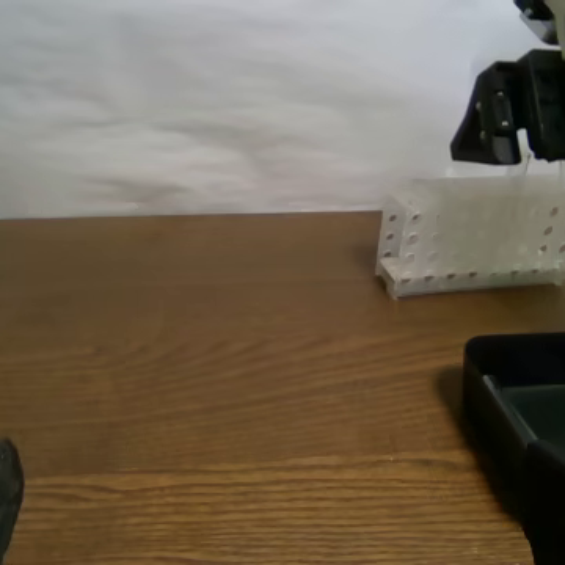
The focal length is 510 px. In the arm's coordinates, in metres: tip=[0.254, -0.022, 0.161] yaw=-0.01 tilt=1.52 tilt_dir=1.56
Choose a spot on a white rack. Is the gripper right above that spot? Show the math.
White rack: pixel (482, 237)
Spot straight below the gripper: below the picture
Error right in the picture ≈ 0.177 m
Error up in the picture ≈ 0.366 m
Picture right, in the arm's axes = (cos(yaw), sin(yaw)) = (cos(-0.01), sin(-0.01)) = (1.000, -0.010)
Picture up, in the arm's axes = (-sin(yaw), cos(yaw)) = (0.010, 1.000)
Move = error right × picture right + error up × picture up = 0.177 × (1.000, -0.010) + 0.366 × (0.010, 1.000) = (0.181, 0.364) m
Goal = tip + move = (0.254, -0.022) + (0.181, 0.364) = (0.435, 0.342) m
Distance to move = √(0.181² + 0.364²) = 0.407 m
Lined up (within 0.02 m)? 0.407 ≥ 0.02, so no
